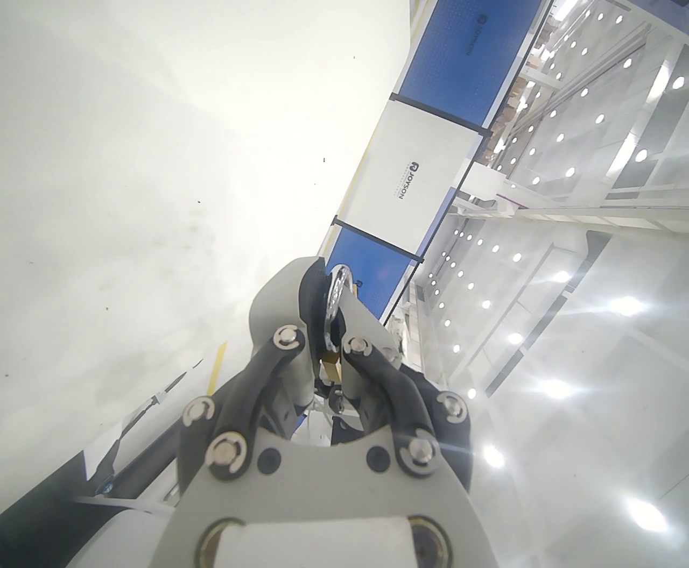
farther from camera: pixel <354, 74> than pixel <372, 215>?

Nope

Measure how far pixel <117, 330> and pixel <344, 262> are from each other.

That's roughly 3.23 m.

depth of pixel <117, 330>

It's 0.19 m away.

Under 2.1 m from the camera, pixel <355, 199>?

Nope

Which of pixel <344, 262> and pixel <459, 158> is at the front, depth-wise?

Pixel <459, 158> is the nearer one.

